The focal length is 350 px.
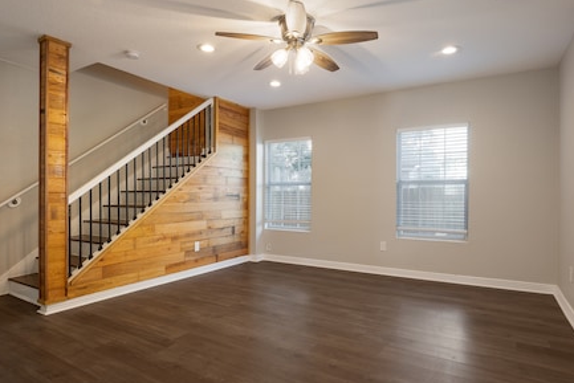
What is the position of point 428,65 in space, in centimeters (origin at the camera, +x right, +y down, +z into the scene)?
(164, -144, 409)

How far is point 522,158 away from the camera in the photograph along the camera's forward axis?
4.26m

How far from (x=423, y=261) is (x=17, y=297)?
499 centimetres

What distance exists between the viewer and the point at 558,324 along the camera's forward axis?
3071 mm

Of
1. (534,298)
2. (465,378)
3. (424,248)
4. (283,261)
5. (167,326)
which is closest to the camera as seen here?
(465,378)

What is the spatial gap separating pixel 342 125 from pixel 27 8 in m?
3.99

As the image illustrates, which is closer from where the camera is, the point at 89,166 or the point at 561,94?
the point at 561,94

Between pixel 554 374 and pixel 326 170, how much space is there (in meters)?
3.88

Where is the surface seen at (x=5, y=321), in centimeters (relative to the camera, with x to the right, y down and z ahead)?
(-254, 118, 307)

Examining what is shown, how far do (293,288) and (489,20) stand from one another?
3.39 metres

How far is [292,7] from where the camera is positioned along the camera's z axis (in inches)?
104

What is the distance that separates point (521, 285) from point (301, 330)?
3.00 m

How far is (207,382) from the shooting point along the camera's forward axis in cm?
210

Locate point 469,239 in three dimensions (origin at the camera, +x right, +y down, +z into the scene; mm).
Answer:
(2376, 631, 4503)

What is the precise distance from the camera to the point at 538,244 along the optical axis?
4139 millimetres

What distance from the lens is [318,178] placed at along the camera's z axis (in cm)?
568

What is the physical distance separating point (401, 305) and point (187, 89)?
4055mm

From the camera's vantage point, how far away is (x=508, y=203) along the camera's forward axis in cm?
431

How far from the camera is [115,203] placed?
17.0 ft

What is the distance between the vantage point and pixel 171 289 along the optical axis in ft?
13.7

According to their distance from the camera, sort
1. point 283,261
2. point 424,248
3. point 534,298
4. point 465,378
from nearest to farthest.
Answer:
point 465,378
point 534,298
point 424,248
point 283,261

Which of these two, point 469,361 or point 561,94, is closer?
point 469,361

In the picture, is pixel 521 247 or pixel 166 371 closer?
pixel 166 371
